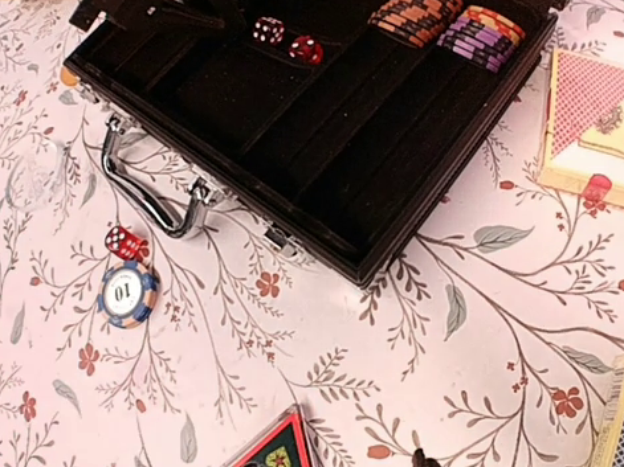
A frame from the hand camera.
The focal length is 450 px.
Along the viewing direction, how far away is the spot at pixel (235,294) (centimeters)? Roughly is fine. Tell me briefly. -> From the lens, the spot at pixel (235,294) is about 24 cm away.
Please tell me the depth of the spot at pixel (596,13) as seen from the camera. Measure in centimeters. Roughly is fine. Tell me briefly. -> From where the picture was taken, the spot at pixel (596,13) is about 26 cm away.
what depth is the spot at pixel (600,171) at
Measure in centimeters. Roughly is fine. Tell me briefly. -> The distance from the camera to the spot at pixel (600,171) is 20 cm.
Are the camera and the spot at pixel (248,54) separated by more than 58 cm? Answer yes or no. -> no
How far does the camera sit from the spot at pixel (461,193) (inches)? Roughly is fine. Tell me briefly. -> The camera is separated from the spot at pixel (461,193) by 9 in.
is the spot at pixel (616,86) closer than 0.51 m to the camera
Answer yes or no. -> yes
